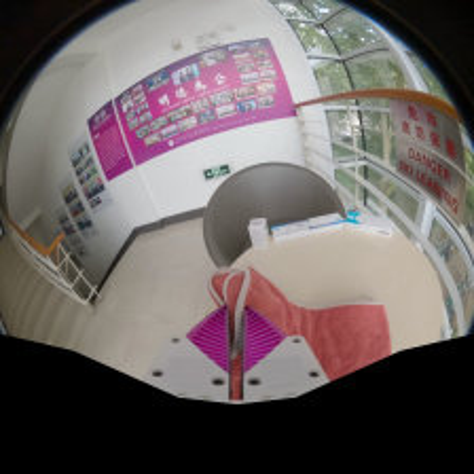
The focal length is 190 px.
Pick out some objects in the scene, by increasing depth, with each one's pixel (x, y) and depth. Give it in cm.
white toothpaste box: [375, 225], 41.8 cm
small white box: [257, 227], 49.6 cm
white toothpaste box: [324, 223], 50.3 cm
white toothpaste box: [297, 229], 51.8 cm
gray chair: [278, 193], 108.9 cm
purple wall poster: [225, 87], 160.5 cm
purple wall poster: [113, 157], 211.0 cm
green exit sign: [221, 170], 226.2 cm

